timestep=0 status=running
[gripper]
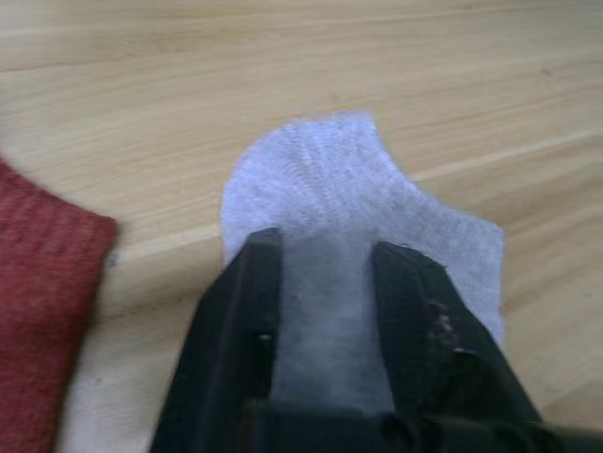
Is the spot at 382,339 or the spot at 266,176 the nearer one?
the spot at 382,339

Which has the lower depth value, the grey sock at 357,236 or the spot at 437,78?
the grey sock at 357,236

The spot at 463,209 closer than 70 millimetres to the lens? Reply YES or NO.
NO

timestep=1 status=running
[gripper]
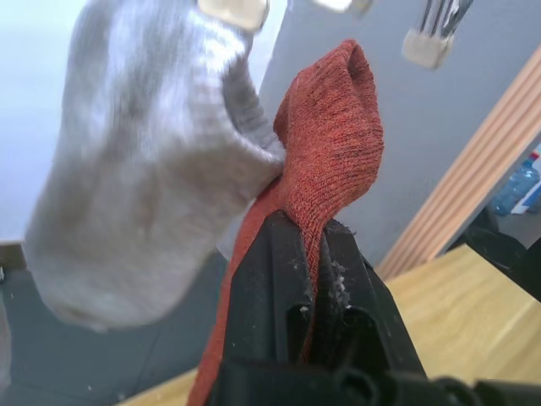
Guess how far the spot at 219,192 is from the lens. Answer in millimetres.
approx. 122 millimetres

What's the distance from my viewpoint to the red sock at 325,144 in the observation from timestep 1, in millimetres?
approx. 85 millimetres

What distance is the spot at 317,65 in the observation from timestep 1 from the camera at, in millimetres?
approx. 99 millimetres

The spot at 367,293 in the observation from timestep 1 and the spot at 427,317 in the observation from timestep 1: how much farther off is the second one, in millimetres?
approx. 252 millimetres

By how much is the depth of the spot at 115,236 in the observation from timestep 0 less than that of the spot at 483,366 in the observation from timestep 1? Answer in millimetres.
174 millimetres

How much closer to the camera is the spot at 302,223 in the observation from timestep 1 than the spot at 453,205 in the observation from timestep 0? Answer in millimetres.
66 millimetres

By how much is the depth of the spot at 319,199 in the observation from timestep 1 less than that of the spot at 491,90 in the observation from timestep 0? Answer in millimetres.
95 millimetres

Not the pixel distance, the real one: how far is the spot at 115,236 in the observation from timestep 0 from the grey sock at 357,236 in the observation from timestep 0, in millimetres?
approx. 73 millimetres

